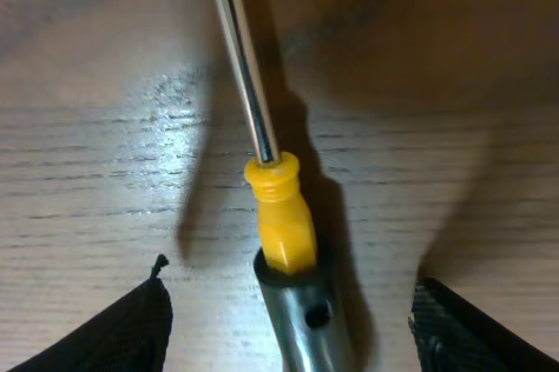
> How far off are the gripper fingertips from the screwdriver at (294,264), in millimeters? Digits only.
23
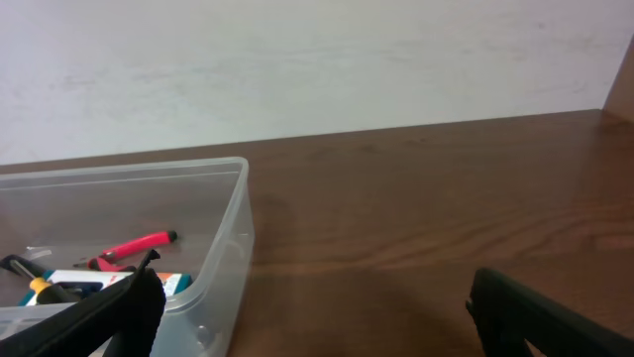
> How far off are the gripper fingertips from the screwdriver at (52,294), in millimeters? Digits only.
273
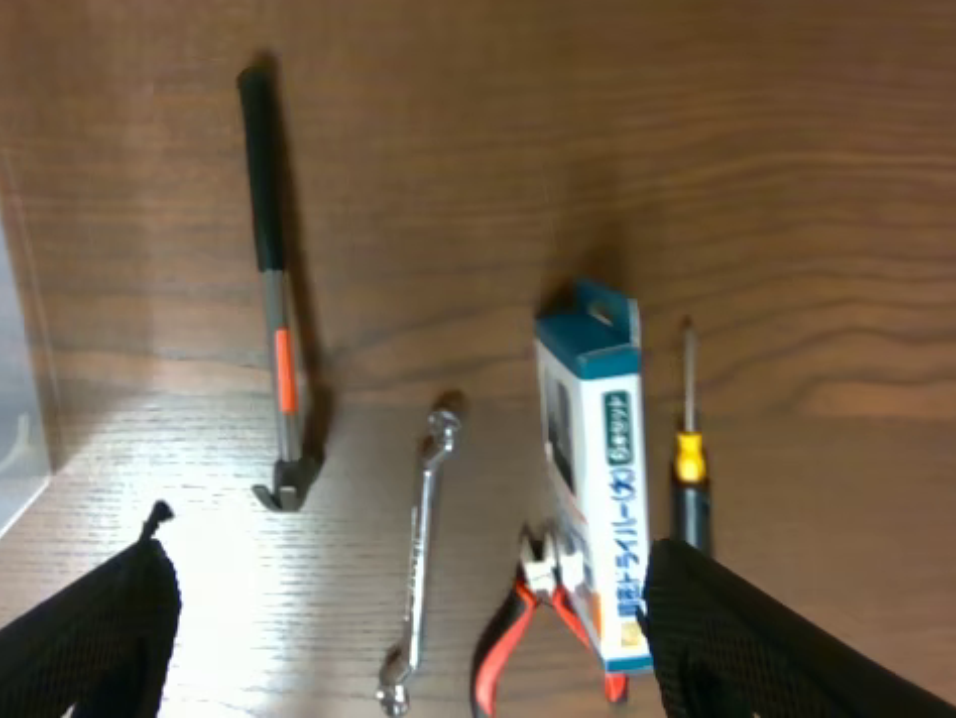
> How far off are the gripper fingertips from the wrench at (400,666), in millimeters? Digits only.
275
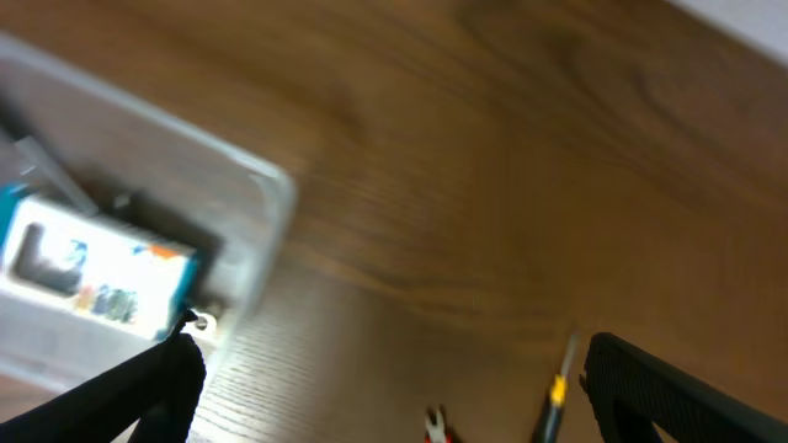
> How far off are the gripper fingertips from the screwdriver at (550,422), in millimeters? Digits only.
362
